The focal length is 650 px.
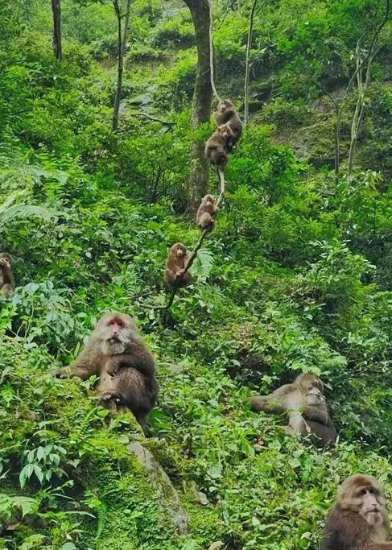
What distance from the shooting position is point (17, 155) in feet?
31.2

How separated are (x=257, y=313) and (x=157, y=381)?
353 cm

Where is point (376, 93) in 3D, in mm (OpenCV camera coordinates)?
(5072, -5114, 18347)

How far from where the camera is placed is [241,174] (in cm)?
1171

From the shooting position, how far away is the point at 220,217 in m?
11.3

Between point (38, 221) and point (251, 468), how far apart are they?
430 cm

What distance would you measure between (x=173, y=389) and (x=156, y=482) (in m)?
1.92

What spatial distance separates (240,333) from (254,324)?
338 mm

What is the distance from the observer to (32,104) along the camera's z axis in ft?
37.8

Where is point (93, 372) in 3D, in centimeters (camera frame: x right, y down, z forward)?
(-86, 82, 549)

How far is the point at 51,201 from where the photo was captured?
28.2 feet

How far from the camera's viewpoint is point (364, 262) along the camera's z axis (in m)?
9.87

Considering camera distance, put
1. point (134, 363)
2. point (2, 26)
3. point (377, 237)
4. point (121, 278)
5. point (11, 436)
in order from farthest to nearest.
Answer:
point (2, 26)
point (377, 237)
point (121, 278)
point (134, 363)
point (11, 436)

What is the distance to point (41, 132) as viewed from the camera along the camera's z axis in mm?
11283

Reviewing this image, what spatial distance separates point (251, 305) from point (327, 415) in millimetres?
2346

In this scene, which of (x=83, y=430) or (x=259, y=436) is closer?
(x=83, y=430)

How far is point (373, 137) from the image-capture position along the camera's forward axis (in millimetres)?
17918

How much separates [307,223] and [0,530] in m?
8.53

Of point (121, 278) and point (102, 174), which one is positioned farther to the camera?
point (102, 174)

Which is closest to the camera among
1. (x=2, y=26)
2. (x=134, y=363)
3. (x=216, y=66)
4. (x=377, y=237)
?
(x=134, y=363)

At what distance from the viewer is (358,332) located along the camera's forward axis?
9.07 metres

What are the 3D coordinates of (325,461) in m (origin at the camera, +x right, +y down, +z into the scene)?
(1.23, 1.77, 6.14)

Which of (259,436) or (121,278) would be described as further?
(121,278)
